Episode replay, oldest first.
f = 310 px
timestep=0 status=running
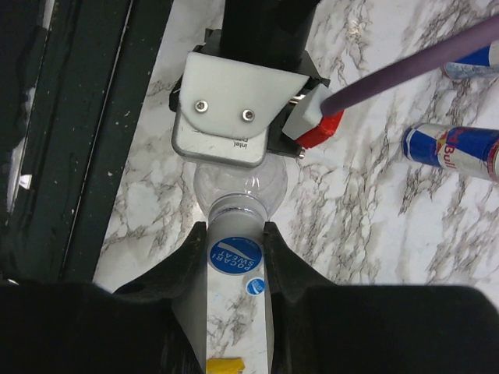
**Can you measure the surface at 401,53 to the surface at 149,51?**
Around 30.3cm

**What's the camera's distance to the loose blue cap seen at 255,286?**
Around 40.6cm

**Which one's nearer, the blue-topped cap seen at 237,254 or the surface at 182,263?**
The surface at 182,263

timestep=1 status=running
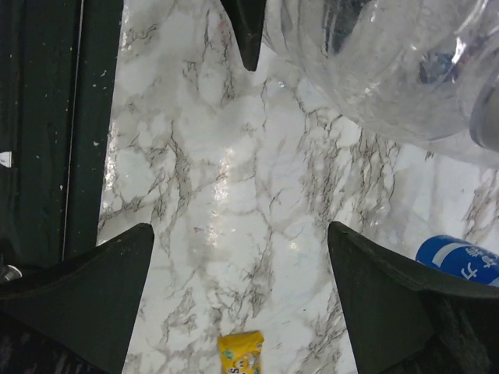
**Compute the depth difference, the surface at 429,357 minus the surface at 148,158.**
Around -25.7cm

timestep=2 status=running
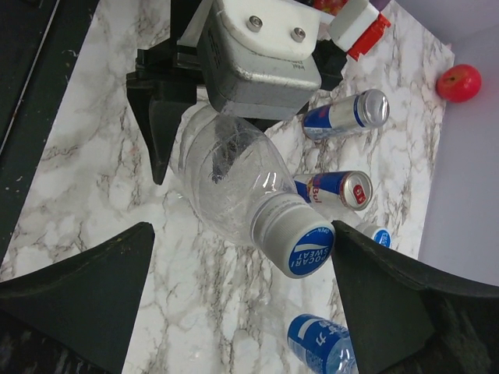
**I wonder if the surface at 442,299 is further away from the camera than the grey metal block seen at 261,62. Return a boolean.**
False

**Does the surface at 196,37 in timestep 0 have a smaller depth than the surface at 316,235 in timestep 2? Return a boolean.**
False

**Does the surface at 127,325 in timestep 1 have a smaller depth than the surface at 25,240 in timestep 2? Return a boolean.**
True

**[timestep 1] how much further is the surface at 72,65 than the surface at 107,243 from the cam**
Around 17.6cm

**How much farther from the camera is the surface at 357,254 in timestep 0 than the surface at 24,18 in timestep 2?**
11.4cm

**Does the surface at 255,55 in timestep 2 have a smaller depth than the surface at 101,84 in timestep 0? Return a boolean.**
True

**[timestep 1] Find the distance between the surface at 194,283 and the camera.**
Around 38.2cm

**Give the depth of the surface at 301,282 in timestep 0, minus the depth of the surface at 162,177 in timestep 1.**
-25.7cm

